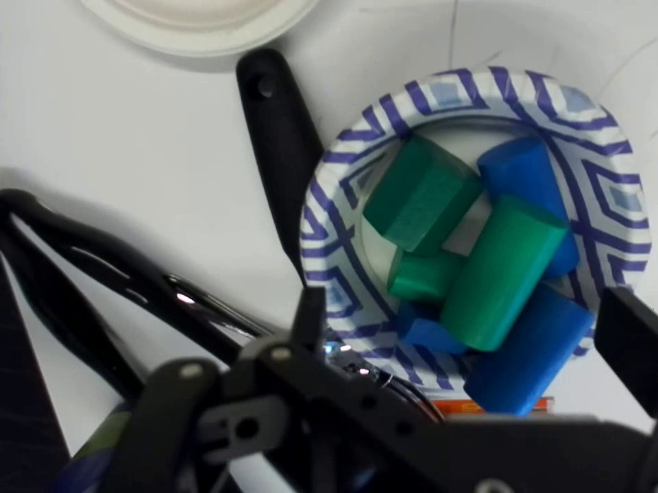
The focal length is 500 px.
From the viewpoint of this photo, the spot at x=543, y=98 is 18.9 centimetres away.
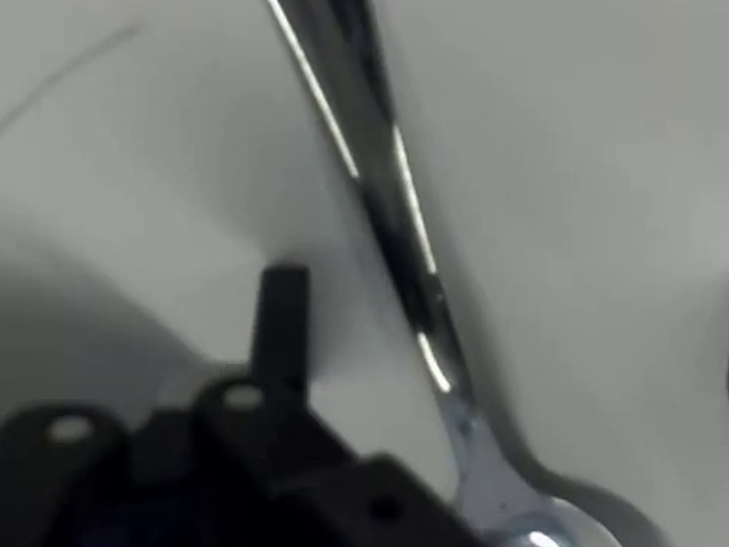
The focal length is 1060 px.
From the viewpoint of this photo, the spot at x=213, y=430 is 11.6 centimetres away.
